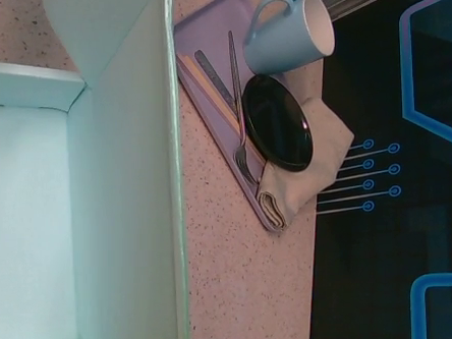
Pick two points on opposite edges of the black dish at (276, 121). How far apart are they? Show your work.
Real size ≈ 14.4 cm
Edges: (251, 79), (301, 169)
Apparent size = √((301 - 251)² + (169 - 79)²) = 103 px
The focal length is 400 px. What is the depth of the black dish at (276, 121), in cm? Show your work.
Depth = focal length × real size / apparent size = 400 × 14.4 / 103 = 55.9 cm
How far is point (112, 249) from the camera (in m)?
0.17
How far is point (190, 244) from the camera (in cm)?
45.2
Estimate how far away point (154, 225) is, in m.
0.12
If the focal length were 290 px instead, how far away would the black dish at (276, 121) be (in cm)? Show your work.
Depth = focal length × real size / apparent size = 290 × 14.4 / 103 = 40.5 cm
